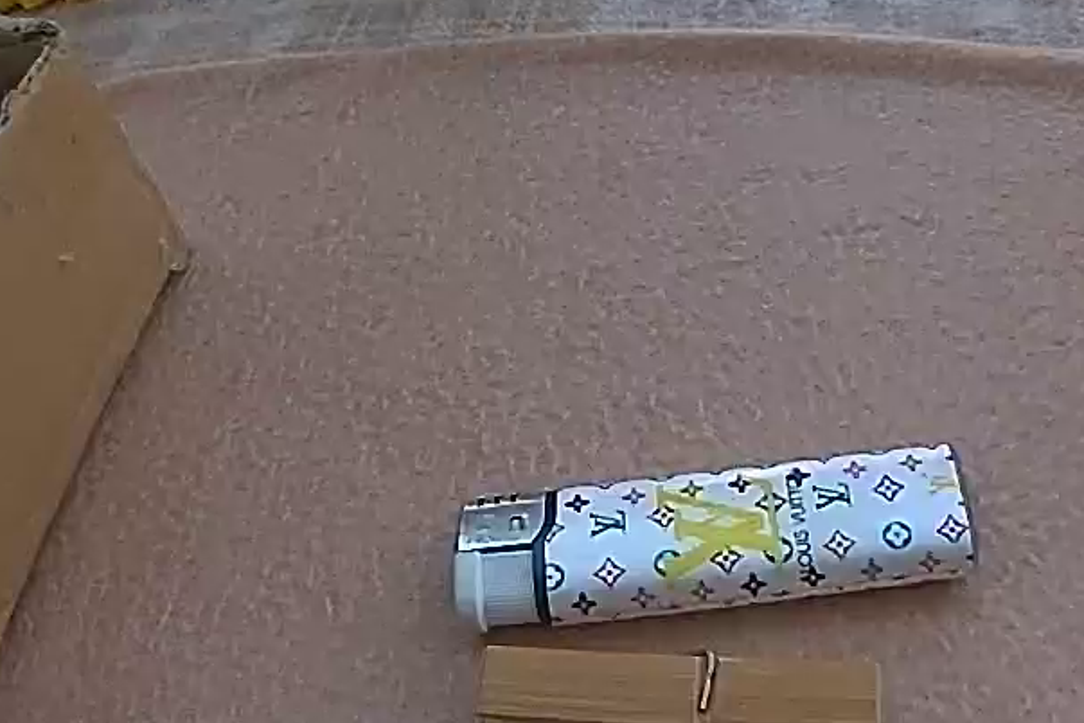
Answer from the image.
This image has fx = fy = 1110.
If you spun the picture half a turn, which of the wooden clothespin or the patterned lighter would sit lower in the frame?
the patterned lighter
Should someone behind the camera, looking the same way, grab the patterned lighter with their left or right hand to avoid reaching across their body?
right
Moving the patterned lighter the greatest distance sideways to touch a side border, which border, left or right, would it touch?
left
